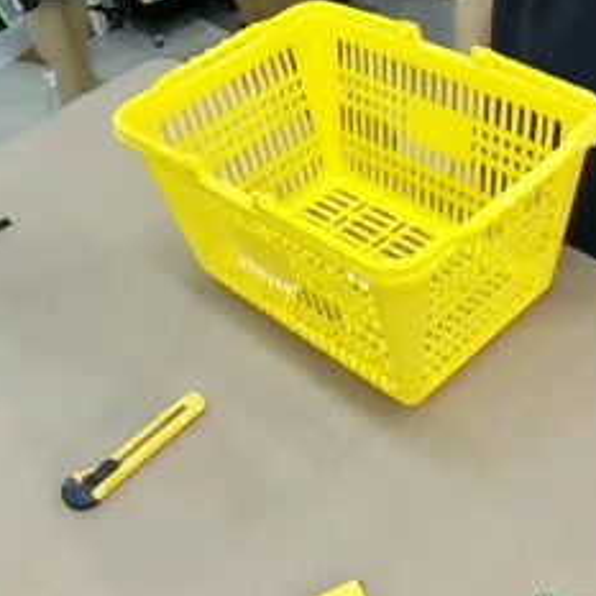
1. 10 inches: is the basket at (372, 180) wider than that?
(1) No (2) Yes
2
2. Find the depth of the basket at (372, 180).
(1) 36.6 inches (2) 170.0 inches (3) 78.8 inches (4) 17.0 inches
1
